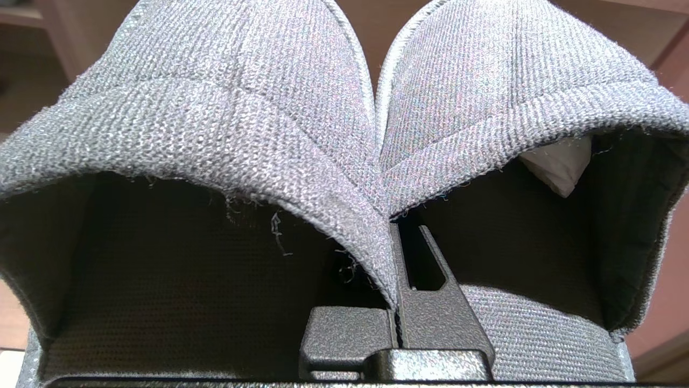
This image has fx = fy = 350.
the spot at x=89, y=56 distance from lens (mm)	729
